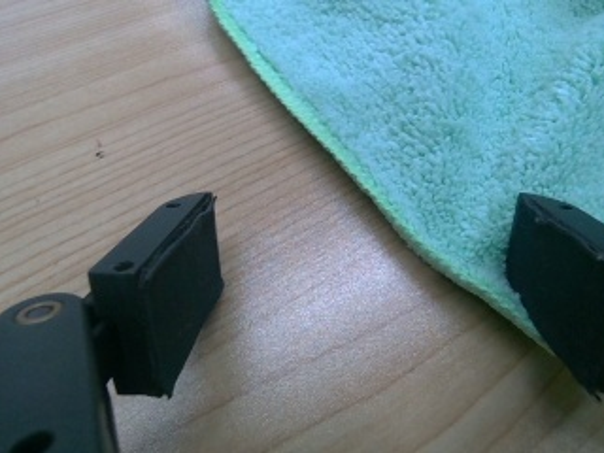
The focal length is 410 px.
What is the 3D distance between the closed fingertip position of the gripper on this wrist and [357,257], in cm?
0.9

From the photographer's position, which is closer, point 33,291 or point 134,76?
point 33,291

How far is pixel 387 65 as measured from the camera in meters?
0.12

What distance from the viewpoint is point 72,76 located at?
140 millimetres

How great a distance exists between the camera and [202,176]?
0.12m

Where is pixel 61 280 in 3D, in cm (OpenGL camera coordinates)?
(-6.1, -1.4, -10.9)

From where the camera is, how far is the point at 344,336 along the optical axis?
9.8cm

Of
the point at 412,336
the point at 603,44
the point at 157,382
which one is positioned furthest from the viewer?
the point at 603,44

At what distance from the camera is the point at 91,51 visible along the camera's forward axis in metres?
0.14

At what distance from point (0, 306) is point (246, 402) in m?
0.07

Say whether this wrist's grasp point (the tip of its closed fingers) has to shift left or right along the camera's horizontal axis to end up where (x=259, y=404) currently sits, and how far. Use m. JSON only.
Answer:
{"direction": "left", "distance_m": 0.029}

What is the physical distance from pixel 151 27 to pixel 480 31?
112mm

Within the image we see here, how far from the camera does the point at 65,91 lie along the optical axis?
0.14m

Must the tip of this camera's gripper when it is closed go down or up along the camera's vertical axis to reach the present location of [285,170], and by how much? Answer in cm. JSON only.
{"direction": "up", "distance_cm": 1.8}

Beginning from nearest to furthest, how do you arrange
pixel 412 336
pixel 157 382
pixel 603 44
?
1. pixel 157 382
2. pixel 412 336
3. pixel 603 44

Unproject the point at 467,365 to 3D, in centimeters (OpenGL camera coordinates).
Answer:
(3.9, -3.3, -9.3)

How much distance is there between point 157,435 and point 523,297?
0.09 m

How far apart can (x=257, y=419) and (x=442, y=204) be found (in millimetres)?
65

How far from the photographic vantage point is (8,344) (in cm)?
6.0

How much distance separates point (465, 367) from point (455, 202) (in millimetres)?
39

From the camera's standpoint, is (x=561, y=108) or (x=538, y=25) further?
(x=538, y=25)

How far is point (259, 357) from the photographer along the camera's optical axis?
0.10 metres

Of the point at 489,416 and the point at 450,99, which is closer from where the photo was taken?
the point at 489,416

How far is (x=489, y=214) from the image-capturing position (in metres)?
0.09

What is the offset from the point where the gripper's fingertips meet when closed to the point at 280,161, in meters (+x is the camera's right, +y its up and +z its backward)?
(-0.026, 0.021, -0.010)

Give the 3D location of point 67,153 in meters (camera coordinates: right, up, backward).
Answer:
(-0.069, 0.021, -0.126)

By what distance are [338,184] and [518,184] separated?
45mm
